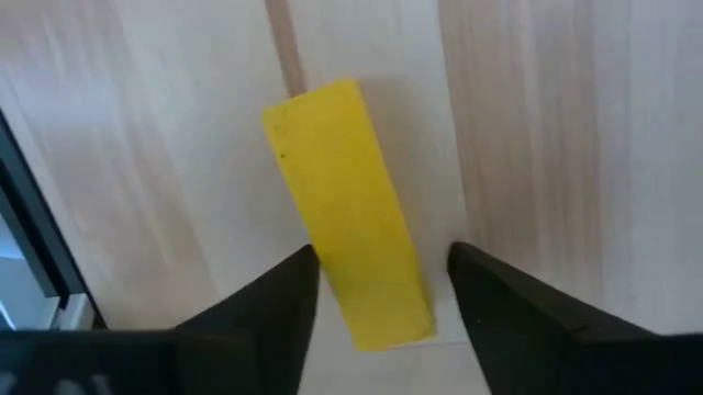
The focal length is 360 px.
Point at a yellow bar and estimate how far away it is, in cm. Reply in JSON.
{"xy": [319, 125], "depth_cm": 7.8}
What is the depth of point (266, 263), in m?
0.101
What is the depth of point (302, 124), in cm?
7.8
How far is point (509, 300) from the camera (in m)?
0.075
